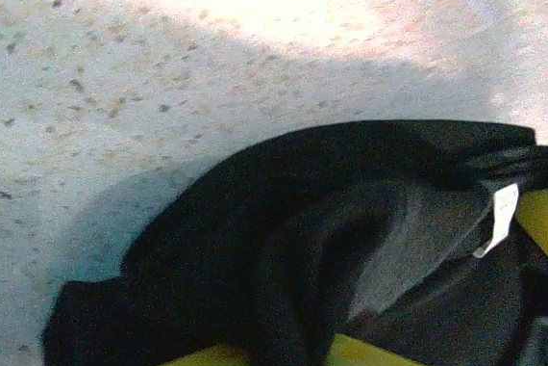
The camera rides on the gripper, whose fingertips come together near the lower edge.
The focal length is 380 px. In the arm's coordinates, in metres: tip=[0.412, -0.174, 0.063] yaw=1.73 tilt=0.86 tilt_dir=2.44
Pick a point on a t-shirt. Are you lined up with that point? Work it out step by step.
T-shirt: at (270, 206)
Going straight down, the gripper lands at: (201, 318)
Gap right in the picture ~ 0.005 m
Gap up in the picture ~ 0.037 m
Picture right, in the arm's axes = (cos(yaw), sin(yaw)) = (cos(1.73), sin(1.73)) = (-0.159, 0.987)
Picture up, in the arm's axes = (-sin(yaw), cos(yaw)) = (-0.987, -0.159)
Move = gap right * picture right + gap up * picture up = 0.005 * (-0.159, 0.987) + 0.037 * (-0.987, -0.159) = (-0.037, -0.001) m
New position = tip + move = (0.412, -0.174) + (-0.037, -0.001) = (0.375, -0.175) m
Distance to move = sqrt((-0.037)**2 + (-0.001)**2) = 0.037 m
Lined up (within 0.02 m)? 0.037 >= 0.02, so no
